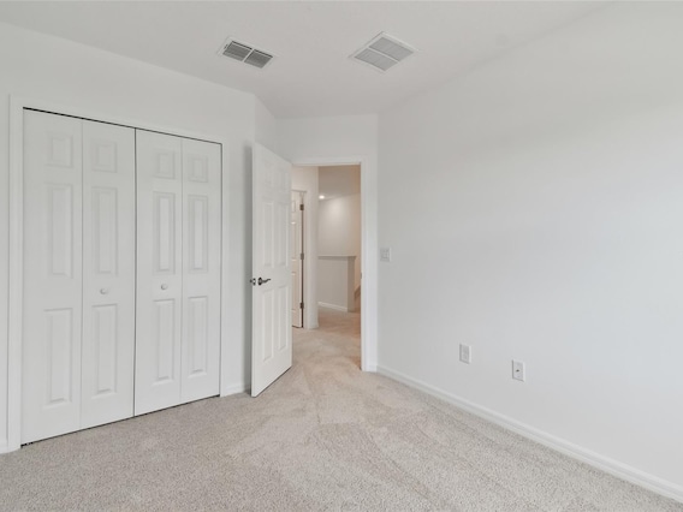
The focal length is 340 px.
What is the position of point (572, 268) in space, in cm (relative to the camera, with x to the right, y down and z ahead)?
(125, 7, 186)

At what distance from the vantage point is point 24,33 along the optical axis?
1.94 metres

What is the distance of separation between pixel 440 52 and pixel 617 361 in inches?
79.4

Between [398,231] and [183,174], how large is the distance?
1732 mm

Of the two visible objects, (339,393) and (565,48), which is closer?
(565,48)

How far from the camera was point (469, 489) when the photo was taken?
1583 mm

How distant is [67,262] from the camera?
2056 mm

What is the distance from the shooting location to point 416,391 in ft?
9.01

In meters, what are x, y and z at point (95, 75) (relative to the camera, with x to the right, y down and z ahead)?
(-1.54, -1.13, 2.15)

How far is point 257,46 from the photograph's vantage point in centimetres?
212

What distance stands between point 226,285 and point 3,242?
4.15 feet

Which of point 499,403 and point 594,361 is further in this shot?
point 499,403

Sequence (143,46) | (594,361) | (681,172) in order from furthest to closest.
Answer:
(143,46) > (594,361) > (681,172)

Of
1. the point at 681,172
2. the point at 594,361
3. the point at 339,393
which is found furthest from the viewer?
the point at 339,393

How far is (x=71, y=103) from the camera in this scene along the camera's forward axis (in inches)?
81.3

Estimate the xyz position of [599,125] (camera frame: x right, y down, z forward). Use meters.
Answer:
(1.32, -0.67, 1.77)

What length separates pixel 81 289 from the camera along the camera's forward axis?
209 cm

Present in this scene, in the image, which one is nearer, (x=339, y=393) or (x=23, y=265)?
(x=23, y=265)

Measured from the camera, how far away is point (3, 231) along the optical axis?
1.86 m

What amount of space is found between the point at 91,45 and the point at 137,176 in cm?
80

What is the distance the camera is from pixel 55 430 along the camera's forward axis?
6.64 ft

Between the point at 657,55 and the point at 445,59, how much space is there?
1088mm

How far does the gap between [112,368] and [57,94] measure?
5.57ft
